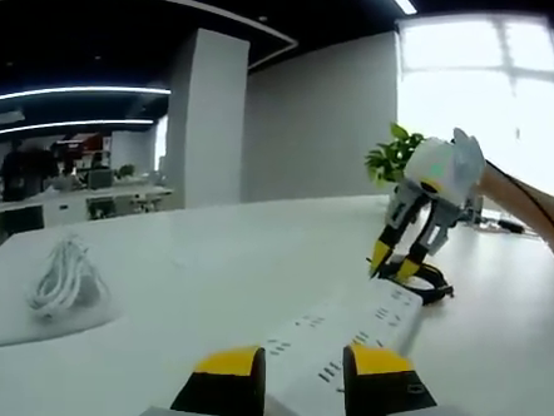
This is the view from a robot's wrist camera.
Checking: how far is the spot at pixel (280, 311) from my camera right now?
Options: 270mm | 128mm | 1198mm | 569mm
270mm
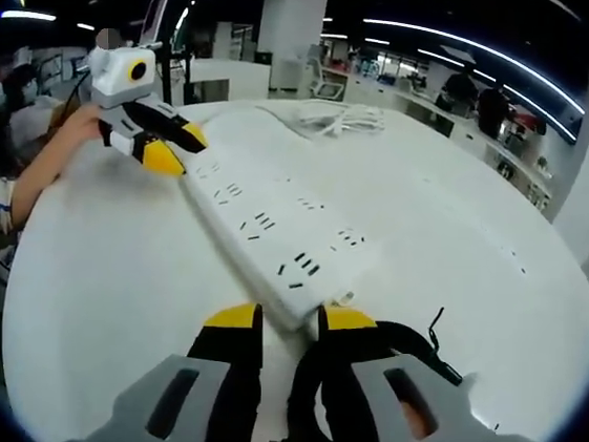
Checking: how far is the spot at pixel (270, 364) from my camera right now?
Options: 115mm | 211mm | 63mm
115mm
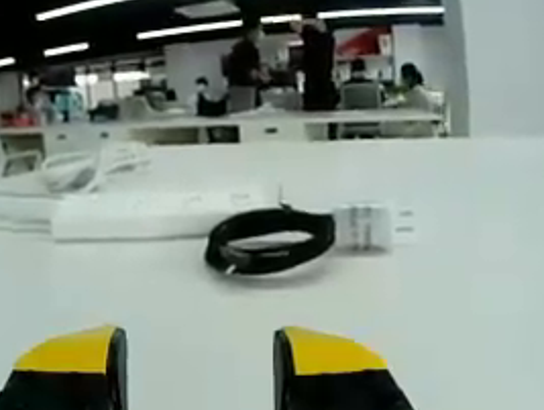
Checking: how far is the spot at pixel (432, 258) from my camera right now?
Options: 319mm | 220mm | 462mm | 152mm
319mm
